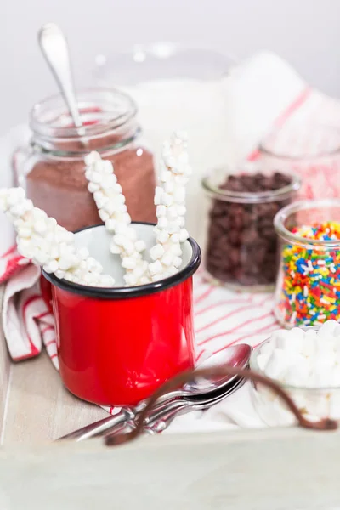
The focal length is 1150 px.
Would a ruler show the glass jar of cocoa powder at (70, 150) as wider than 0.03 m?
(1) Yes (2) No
(1) Yes
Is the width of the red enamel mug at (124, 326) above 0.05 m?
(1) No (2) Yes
(2) Yes
